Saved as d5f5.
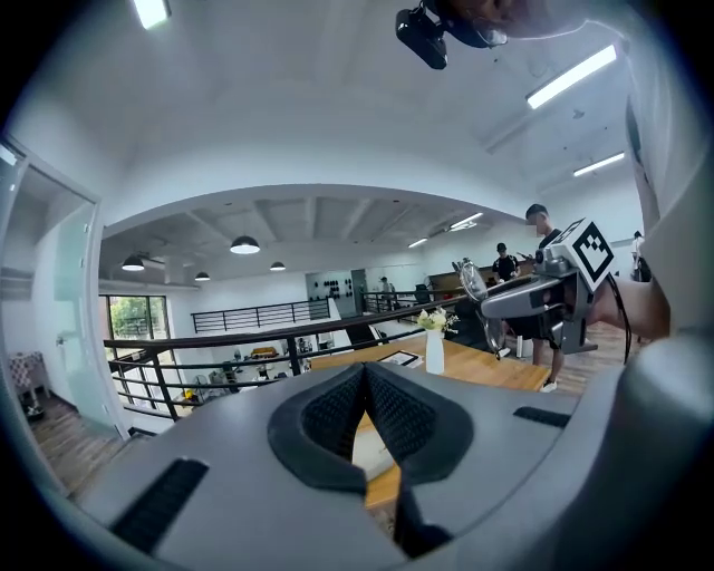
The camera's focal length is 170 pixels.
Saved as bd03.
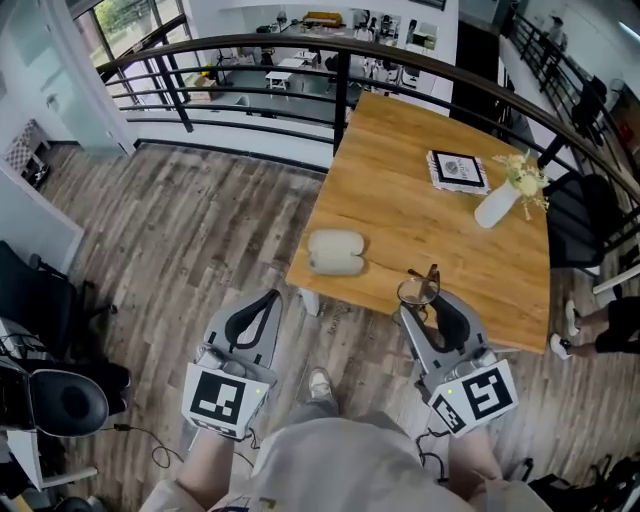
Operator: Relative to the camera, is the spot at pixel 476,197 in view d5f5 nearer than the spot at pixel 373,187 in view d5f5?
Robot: Nope
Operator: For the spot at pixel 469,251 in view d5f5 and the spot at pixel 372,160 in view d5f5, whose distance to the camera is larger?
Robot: The spot at pixel 469,251 in view d5f5
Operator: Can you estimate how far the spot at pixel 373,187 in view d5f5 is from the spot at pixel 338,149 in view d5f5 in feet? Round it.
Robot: 2 feet
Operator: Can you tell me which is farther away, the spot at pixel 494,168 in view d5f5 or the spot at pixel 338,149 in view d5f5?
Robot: The spot at pixel 494,168 in view d5f5
